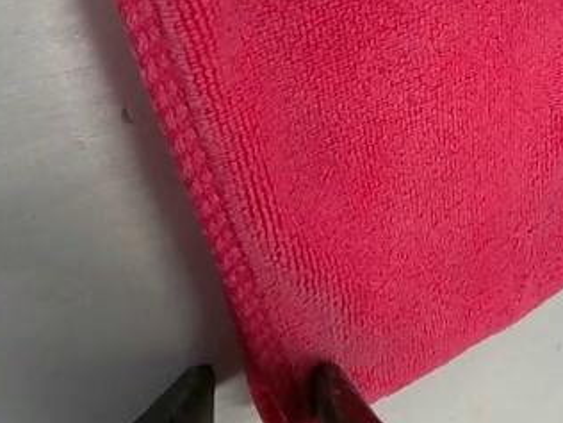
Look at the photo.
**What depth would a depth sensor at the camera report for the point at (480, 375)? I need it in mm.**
204 mm

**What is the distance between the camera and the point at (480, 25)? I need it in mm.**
135 mm

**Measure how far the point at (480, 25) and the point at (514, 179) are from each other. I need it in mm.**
38 mm

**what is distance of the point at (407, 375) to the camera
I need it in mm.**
164 mm

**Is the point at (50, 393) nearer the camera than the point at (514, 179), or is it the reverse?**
the point at (50, 393)

